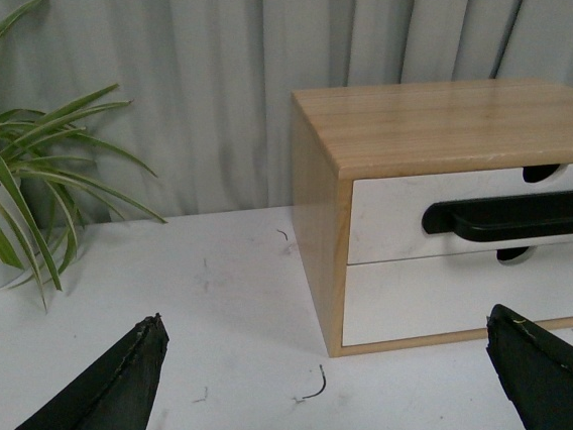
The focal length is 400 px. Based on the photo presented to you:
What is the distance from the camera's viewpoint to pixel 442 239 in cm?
34.1

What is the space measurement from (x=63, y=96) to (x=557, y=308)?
647 mm

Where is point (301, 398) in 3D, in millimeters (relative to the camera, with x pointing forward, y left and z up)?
(365, -13, -168)

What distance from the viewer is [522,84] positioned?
0.516 metres

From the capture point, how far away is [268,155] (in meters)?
0.624

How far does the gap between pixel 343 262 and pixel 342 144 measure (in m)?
0.098

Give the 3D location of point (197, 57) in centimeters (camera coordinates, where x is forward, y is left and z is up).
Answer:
(53.4, 11.8, 20.9)

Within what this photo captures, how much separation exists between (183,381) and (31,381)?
15.2 centimetres

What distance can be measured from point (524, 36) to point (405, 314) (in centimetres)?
43.5

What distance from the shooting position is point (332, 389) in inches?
14.68

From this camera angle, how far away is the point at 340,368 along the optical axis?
39.3cm

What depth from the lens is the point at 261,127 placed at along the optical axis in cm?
60.5

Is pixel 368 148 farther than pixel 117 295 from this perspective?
No

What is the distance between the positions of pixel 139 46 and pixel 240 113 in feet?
0.517

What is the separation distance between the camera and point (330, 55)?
1.840 ft

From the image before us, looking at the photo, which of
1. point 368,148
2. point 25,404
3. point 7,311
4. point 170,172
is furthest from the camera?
point 170,172

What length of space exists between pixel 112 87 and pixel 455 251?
465 millimetres

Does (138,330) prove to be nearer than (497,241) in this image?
Yes

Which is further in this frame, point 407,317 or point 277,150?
point 277,150

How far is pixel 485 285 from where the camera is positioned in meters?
0.379

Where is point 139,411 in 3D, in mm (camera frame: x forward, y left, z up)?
(84, 32, -42)

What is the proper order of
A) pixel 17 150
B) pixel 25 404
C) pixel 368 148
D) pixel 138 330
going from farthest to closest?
1. pixel 17 150
2. pixel 25 404
3. pixel 368 148
4. pixel 138 330

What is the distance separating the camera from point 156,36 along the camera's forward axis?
521 millimetres
